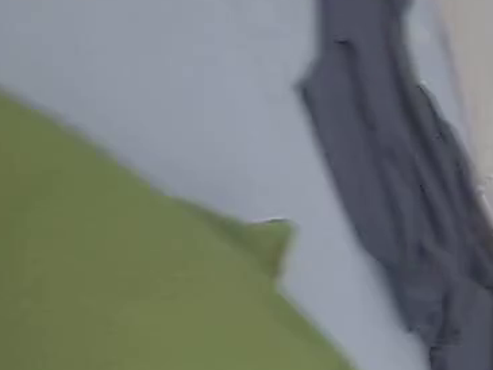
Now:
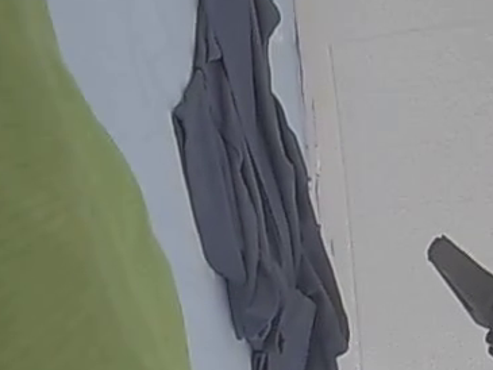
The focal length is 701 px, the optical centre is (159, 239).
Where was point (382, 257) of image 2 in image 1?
out of view
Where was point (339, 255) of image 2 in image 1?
out of view
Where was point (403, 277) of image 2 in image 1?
out of view
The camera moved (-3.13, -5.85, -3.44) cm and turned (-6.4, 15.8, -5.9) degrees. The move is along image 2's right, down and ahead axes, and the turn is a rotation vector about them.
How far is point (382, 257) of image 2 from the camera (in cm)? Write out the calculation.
Match in image 1: out of view, so can't triangulate
Estimated depth ≈ 93.1 cm
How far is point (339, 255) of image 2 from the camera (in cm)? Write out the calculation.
Match in image 1: out of view, so can't triangulate
Estimated depth ≈ 95.5 cm
